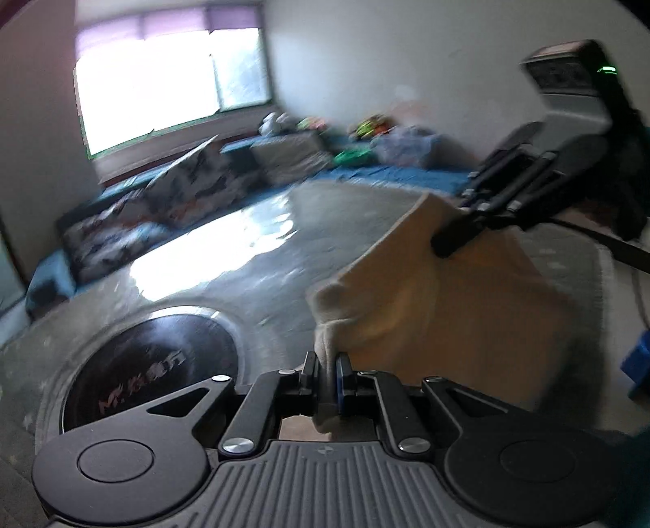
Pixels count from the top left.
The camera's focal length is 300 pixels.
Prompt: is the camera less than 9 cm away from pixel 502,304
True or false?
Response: false

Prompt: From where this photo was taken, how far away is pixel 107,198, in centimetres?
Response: 150 cm

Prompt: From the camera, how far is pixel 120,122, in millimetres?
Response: 1954 mm

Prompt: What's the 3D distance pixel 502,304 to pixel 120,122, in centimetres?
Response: 305 cm

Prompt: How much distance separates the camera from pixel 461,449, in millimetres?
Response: 54 mm

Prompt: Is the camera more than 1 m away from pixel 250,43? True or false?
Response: true

